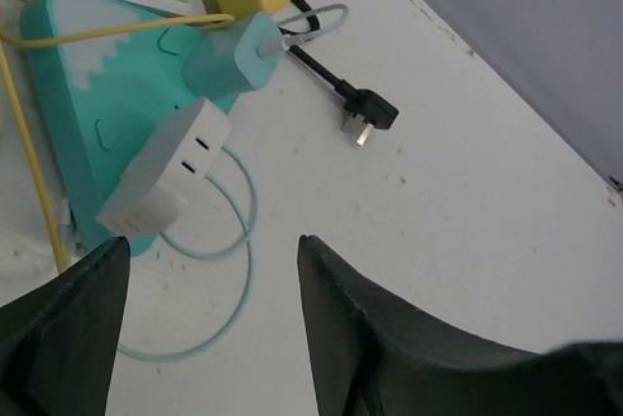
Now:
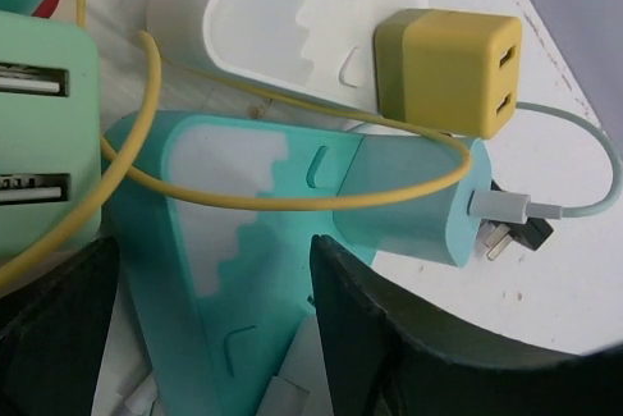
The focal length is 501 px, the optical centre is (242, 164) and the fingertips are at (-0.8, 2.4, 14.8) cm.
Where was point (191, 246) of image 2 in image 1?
[70, 65]
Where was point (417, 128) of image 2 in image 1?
[228, 19]
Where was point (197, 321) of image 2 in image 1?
[75, 110]
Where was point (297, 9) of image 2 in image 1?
out of view
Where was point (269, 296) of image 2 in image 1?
[131, 108]
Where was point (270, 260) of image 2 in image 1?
[129, 83]
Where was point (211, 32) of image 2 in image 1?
out of view
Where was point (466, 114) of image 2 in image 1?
[249, 0]
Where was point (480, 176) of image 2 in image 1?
[267, 32]
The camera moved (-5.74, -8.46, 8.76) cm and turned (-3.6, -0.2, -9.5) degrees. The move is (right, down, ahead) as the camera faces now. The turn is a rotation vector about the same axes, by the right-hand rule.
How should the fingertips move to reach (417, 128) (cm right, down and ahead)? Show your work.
In image 1: (228, 19)
Lens distortion: small
Corrected for the turn = (228, 19) rotated by (3.6, 0.2, 9.5) degrees = (257, -16)
Disparity in x = 257 - 417 = -160 px
Pixels from centre = 257 - 242 = 15 px
Depth = (focal length × move right - pixels from centre × move ahead) / disparity = (501 × (-5.74) - 15 × 8.76) / (-160) = (-2875.74 - 131.4) / (-160) = -3007.14 / (-160) = 18.8 cm
Right of the camera = (x - centre x) × depth / focal length = (417 - 242) × 18.8 / 501 = 6.6 cm
Down from the camera = (y - centre y) × depth / focal length = (128 - 164) × 18.8 / 501 = -1.4 cm
From the fingertips = (right, down, depth) - fingertips = (6.6, -1.4, 18.8) - (-0.8, 2.4, 14.8) = (7.4, -3.8, 4.0) cm
If I closed now, would that point be between the fingertips? no
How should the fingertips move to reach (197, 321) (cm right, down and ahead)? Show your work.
In image 1: (75, 110)
Lens distortion: small
Corrected for the turn = (75, 110) rotated by (3.6, 0.2, 9.5) degrees = (89, 51)
Disparity in y = 51 - 321 = -270 px
Pixels from centre = 51 - 164 = -113 px
Depth = (focal length × move down - pixels from centre × move ahead) / disparity = (501 × (-8.46) - (-113) × 8.76) / (-270) = (-4238.46 - (-989.88)) / (-270) = -3248.58 / (-270) = 12.0 cm
Right of the camera = (x - centre x) × depth / focal length = (197 - 242) × 12.0 / 501 = -1.1 cm
Down from the camera = (y - centre y) × depth / focal length = (321 - 164) × 12.0 / 501 = 3.8 cm
From the fingertips = (right, down, depth) - fingertips = (-1.1, 3.8, 12.0) - (-0.8, 2.4, 14.8) = (-0.3, 1.4, -2.8) cm
If I closed now, would that point be between the fingertips? maybe
